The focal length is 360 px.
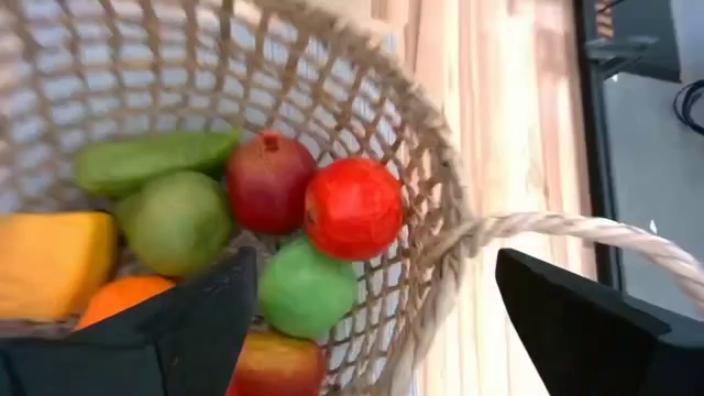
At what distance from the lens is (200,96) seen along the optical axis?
294 millimetres

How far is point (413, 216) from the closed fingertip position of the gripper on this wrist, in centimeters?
14.7

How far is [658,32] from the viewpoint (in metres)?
1.812

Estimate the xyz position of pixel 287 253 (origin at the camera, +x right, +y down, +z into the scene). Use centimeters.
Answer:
(-4.7, 3.9, 26.2)

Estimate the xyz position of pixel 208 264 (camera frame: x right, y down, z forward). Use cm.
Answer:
(-10.7, 4.7, 26.5)

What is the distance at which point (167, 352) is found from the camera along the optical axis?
6.1 centimetres

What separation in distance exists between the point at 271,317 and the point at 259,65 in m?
0.184

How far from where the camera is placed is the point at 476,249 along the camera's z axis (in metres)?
0.171

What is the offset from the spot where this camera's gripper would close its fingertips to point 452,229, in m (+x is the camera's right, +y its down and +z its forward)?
(0.042, -0.004, 0.074)

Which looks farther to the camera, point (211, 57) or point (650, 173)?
point (650, 173)

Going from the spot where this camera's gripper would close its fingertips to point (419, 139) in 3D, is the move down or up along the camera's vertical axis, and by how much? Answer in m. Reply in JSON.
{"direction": "up", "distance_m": 0.056}

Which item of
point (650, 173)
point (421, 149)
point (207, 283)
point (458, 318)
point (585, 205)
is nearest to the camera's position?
point (207, 283)

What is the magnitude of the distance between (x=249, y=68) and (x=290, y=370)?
219mm

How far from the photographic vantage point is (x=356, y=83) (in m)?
0.234

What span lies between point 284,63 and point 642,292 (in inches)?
19.71

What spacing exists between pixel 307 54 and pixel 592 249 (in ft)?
1.359

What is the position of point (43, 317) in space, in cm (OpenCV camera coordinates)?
(-19.8, 7.5, 22.7)

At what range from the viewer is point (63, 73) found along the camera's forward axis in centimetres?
23.5

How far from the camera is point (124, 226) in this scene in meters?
0.251

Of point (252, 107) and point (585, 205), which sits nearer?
point (252, 107)

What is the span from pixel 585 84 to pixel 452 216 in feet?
1.362

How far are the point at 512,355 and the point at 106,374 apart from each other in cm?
41.3

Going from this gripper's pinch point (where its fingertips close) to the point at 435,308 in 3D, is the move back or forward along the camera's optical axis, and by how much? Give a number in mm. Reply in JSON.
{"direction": "forward", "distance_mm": 57}

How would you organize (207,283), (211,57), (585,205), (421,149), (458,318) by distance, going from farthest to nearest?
(585,205) → (458,318) → (211,57) → (421,149) → (207,283)

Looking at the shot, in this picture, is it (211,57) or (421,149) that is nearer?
(421,149)

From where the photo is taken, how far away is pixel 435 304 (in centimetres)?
16.8

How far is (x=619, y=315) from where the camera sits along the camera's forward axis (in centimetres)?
6.4
